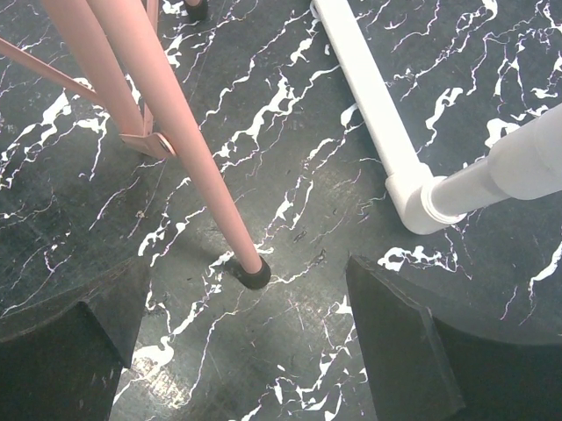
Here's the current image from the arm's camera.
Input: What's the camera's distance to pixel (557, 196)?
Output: 33.0 cm.
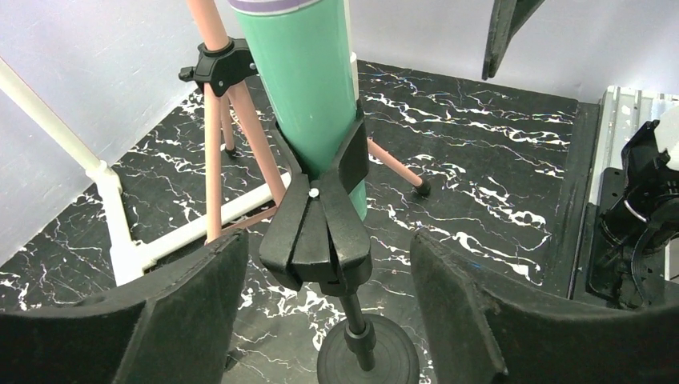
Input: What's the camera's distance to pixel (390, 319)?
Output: 40.3 cm.
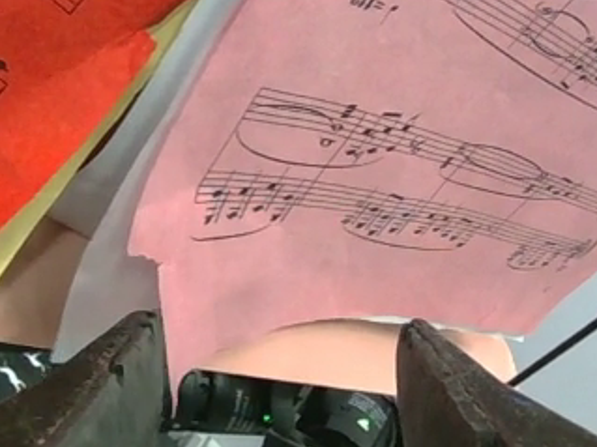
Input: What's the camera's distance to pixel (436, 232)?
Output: 22.8 cm.
